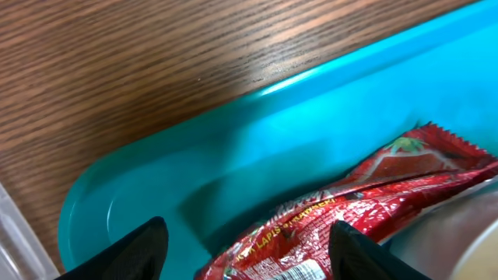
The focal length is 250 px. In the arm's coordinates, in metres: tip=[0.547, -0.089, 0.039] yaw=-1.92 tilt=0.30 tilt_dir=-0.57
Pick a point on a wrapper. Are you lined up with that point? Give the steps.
Wrapper: pixel (366, 205)
Where the gripper would land: (243, 191)
Offset right in the image ≈ 0.061 m
Offset up in the image ≈ -0.003 m
Image right, in the arm's axes = (cos(yaw), sin(yaw)) = (cos(-1.92), sin(-1.92)) = (-0.342, -0.940)
Image up, in the arm's axes = (-sin(yaw), cos(yaw)) = (0.940, -0.342)
Move = offset right × image right + offset up × image up = 0.061 × (-0.342, -0.940) + (-0.003) × (0.940, -0.342) = (-0.024, -0.056) m
Target = tip + move = (0.547, -0.089) + (-0.024, -0.056) = (0.523, -0.145) m
Distance to move = √((-0.024)² + (-0.056)²) = 0.061 m
Lined up (within 0.02 m)? 0.061 ≥ 0.02, so no
